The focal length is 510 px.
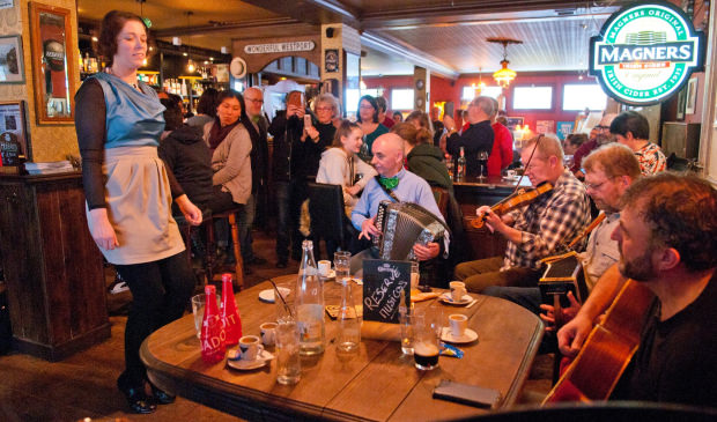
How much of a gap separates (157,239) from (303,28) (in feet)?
22.7

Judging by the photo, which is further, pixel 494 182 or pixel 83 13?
pixel 83 13

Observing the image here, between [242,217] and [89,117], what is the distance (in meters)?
2.53

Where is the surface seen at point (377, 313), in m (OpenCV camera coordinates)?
(0.06, 0.34, 1.69)

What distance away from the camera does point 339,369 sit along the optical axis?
1.42 m

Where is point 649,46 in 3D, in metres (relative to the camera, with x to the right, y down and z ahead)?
(1.99, -1.12, 3.48)

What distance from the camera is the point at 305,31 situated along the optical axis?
859cm

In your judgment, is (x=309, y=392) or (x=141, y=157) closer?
(x=309, y=392)

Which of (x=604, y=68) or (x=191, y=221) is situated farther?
(x=604, y=68)

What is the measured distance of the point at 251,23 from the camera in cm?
845

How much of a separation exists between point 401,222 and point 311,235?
188 centimetres

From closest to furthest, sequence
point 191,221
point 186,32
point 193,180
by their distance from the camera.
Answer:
point 191,221
point 193,180
point 186,32

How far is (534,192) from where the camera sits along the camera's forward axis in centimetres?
279

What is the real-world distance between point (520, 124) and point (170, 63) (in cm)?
1178

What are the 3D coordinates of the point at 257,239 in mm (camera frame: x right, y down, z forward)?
(-1238, 354, 6227)

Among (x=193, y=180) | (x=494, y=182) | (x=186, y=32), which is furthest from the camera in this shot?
(x=186, y=32)

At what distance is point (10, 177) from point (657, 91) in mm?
4143

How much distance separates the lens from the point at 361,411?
47.4 inches

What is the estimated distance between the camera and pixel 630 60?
359 cm

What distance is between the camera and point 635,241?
3.94 feet

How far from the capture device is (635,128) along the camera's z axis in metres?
3.91

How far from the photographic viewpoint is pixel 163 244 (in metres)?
2.29

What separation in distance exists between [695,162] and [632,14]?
1277 millimetres
